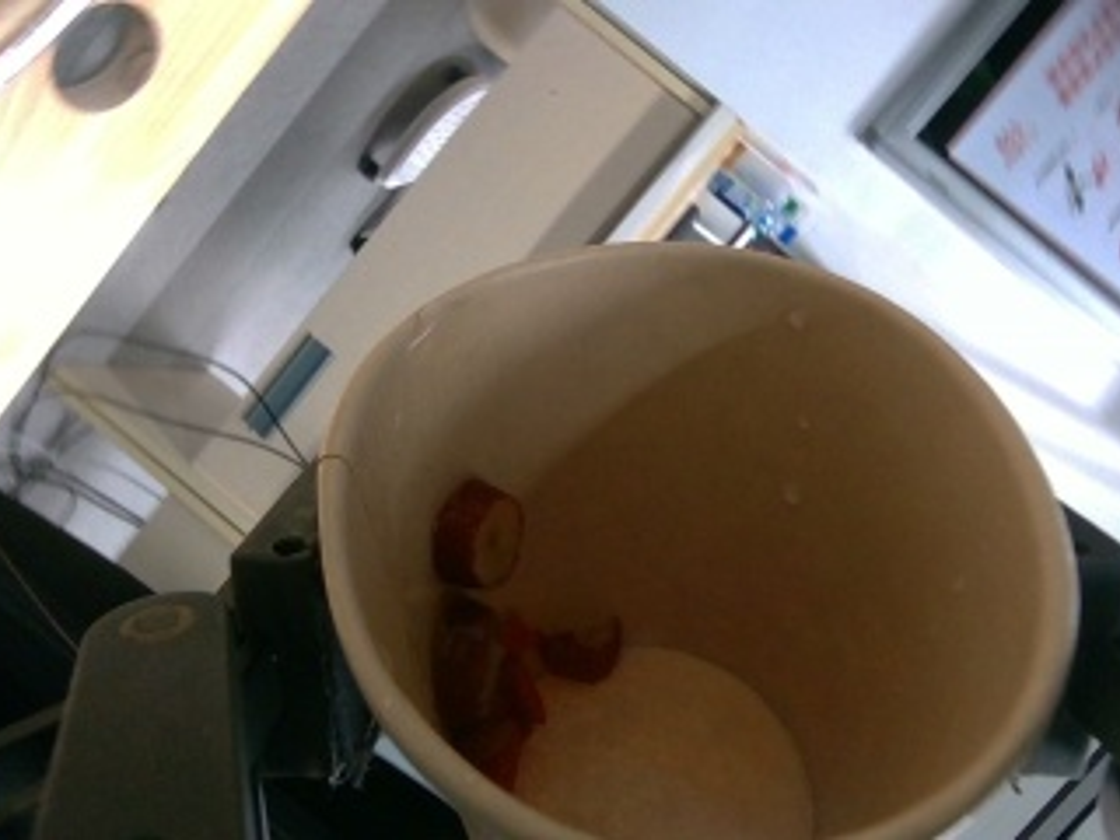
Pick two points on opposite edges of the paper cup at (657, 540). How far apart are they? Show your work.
Physical span ≈ 7.0 cm
Edges: (323, 540), (1065, 540)
Span in the image = 1065 - 323 = 742 px
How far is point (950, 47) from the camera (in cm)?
133.1
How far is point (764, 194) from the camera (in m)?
1.488
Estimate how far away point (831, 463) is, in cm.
10.9
